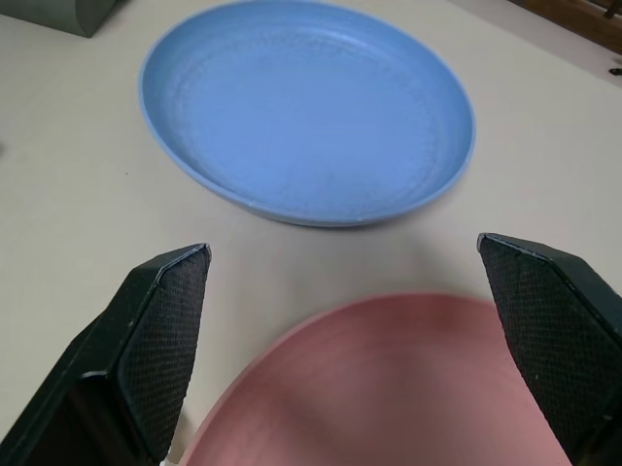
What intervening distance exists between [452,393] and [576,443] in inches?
3.62

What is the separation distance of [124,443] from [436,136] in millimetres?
232

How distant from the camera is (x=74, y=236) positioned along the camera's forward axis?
17.9 cm

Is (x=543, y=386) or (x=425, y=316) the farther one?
(x=425, y=316)

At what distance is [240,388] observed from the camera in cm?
13.4

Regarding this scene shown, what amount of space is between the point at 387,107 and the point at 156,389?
0.239 m

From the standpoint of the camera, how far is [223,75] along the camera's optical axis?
0.249 m

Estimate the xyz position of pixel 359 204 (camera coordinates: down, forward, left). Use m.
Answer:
(-0.015, 0.208, -0.028)

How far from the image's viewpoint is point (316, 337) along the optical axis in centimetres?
14.9

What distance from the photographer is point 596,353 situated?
0.062 meters

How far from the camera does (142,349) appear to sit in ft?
0.209

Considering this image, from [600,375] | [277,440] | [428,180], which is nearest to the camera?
[600,375]

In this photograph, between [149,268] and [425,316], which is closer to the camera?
[149,268]

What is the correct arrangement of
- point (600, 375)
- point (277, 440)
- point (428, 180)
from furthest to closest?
1. point (428, 180)
2. point (277, 440)
3. point (600, 375)

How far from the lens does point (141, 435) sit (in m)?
0.063

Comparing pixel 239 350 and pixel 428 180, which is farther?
pixel 428 180

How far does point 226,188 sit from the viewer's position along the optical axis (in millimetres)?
200

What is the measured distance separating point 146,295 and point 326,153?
0.578ft

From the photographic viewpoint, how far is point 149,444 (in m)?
0.065

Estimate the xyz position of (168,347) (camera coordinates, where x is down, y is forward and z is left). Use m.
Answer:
(0.022, 0.073, 0.027)

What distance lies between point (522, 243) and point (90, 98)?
24.0 cm

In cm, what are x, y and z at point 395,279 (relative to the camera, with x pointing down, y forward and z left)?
(2.4, 19.3, -4.4)

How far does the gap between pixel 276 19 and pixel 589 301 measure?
0.905 ft
